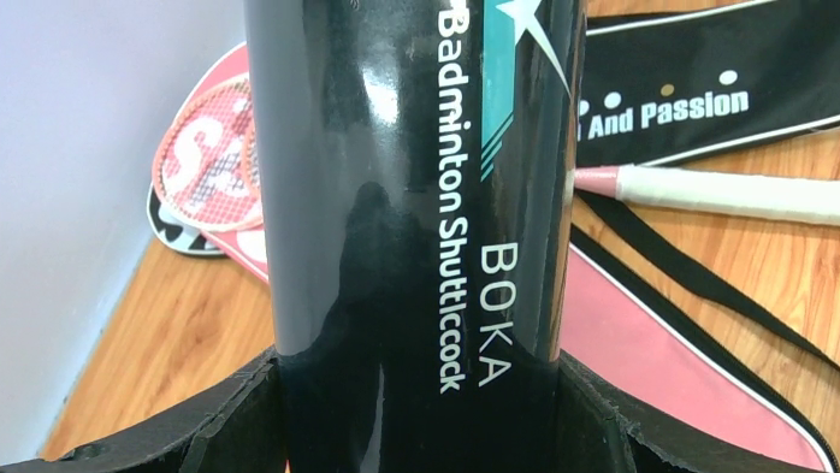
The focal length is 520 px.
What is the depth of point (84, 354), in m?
0.593
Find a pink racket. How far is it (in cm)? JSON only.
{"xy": [203, 161], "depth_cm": 56.1}
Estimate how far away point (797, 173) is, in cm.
33.6
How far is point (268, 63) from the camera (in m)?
0.093
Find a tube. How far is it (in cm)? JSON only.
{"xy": [416, 90], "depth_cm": 8.3}
